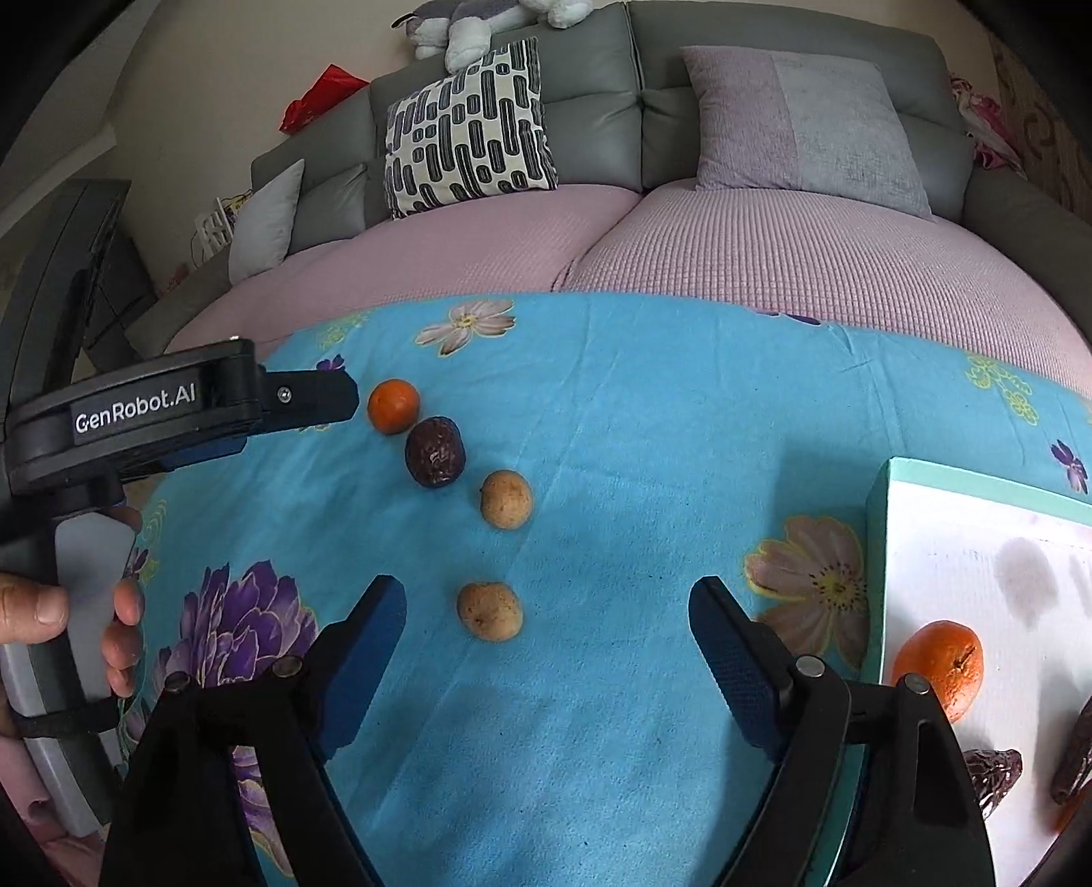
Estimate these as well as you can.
Do you know how wide the small round tan fruit at x=491, y=611 is in inches? Format: JSON
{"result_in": 1.0}
camera to the small round tan fruit at x=491, y=611 distance pls
In inches, please. Format: JSON
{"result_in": 5.8}
